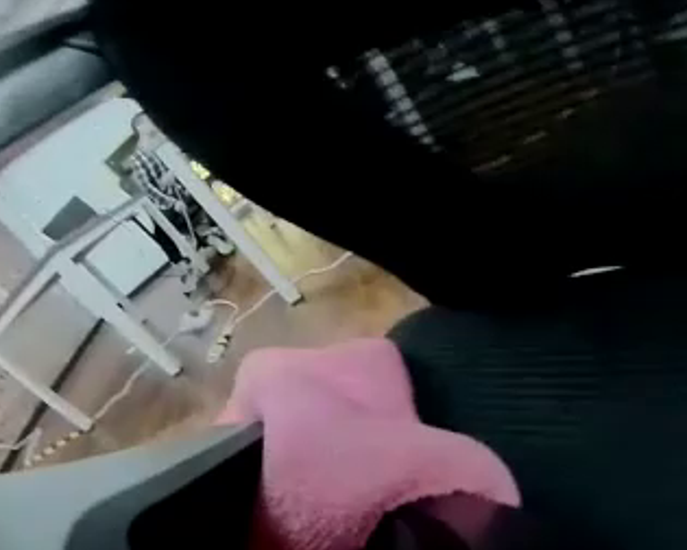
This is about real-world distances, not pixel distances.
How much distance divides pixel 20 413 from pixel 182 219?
2.19m

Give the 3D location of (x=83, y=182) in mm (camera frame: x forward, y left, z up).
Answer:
(2654, 2617, 961)

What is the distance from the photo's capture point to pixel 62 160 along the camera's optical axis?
247.1cm

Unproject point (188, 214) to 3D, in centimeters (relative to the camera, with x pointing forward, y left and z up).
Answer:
(231.6, 117.6, 46.4)

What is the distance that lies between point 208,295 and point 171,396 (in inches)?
30.55

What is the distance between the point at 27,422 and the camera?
184.3 cm

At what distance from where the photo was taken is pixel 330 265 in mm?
1303

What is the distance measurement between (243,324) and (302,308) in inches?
13.18

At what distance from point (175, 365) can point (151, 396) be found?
0.19m

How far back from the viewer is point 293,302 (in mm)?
1213

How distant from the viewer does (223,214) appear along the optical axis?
0.99 metres

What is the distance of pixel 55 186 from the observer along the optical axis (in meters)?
2.55

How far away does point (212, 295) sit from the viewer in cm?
182.4

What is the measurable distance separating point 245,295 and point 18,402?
242.9cm

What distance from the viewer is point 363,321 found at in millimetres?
930

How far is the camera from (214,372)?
1173mm

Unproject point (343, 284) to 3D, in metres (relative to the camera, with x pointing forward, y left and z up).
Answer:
(1.141, -0.001, -0.034)
